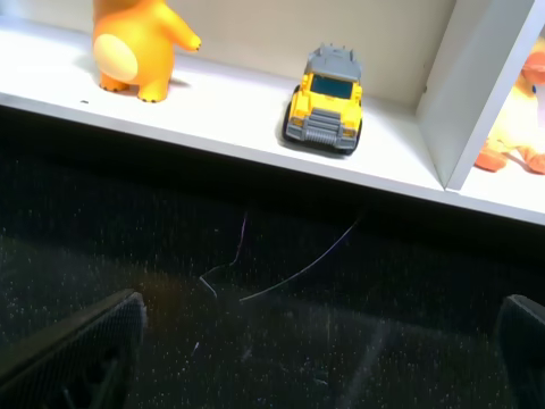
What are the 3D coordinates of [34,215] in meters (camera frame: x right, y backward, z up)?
(-0.204, -0.331, -0.009)

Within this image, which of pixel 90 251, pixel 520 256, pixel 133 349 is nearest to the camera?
pixel 133 349

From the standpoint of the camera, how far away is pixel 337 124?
0.879ft

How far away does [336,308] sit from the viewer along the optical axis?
28.7 cm

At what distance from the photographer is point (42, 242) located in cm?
30.6

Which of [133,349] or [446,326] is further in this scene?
[446,326]

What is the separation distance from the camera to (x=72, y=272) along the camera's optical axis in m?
0.286

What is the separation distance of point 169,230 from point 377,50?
0.301m

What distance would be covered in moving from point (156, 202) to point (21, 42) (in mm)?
234

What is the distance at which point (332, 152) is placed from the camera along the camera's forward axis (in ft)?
0.977

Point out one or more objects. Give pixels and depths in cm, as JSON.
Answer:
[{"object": "white shelf", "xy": [227, 135], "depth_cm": 29.6}]

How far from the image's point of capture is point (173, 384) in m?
0.225

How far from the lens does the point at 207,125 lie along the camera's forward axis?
0.304m

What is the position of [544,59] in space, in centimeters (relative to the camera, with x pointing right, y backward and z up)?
(23.8, -30.3, 12.7)

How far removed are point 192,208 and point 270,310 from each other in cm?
13.9

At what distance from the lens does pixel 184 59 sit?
443mm

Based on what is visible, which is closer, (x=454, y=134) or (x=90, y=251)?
(x=454, y=134)

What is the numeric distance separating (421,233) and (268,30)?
0.288 m
